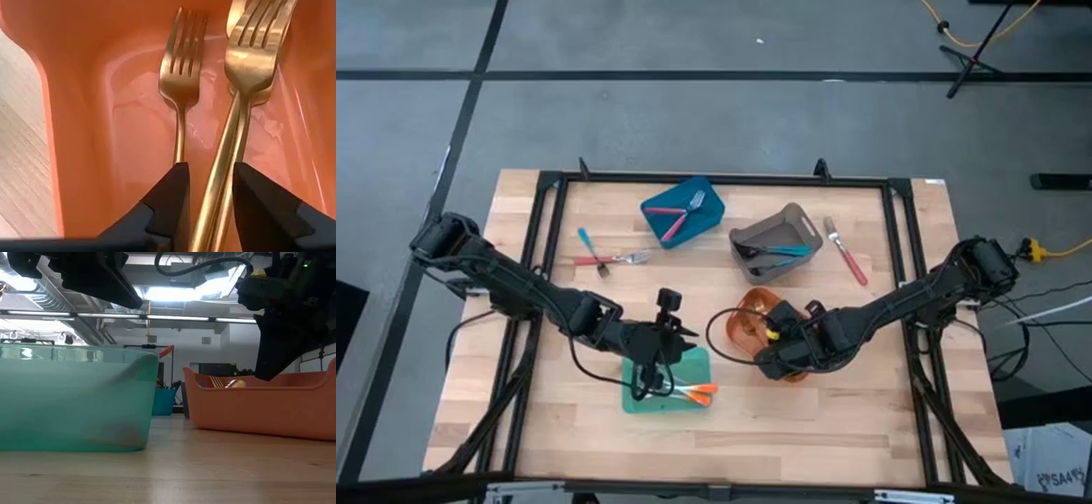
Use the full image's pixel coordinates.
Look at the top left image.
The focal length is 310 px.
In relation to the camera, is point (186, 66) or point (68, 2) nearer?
point (68, 2)

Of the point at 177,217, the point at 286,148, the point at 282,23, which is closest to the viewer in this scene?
the point at 177,217

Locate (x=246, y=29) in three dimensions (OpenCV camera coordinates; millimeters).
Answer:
(33, -41, 128)

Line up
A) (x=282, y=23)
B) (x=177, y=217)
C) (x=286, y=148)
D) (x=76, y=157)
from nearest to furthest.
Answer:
(x=177, y=217), (x=282, y=23), (x=76, y=157), (x=286, y=148)

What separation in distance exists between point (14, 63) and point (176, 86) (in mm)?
105

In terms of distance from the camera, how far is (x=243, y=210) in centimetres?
9.2

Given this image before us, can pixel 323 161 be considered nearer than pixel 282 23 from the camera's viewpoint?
No

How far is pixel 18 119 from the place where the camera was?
0.192 meters

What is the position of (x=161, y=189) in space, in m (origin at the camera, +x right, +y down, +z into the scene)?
(-0.002, 0.017, 0.081)

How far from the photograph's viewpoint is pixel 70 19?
0.147m

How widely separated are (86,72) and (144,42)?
3.8cm

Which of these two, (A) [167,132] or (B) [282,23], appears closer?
(B) [282,23]

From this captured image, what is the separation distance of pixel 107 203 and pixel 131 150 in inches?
1.26

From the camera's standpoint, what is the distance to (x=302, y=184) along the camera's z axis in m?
0.164

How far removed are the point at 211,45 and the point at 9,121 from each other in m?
0.132

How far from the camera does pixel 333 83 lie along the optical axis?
5.46 inches

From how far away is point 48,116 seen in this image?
13.5 centimetres

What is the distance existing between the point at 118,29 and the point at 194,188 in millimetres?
98

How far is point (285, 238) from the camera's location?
0.210ft

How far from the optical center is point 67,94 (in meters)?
0.153

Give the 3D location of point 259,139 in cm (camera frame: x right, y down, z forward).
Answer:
(5.2, 0.8, 17.0)

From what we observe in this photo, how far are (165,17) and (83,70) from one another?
5.4 cm

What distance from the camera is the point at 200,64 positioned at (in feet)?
0.572
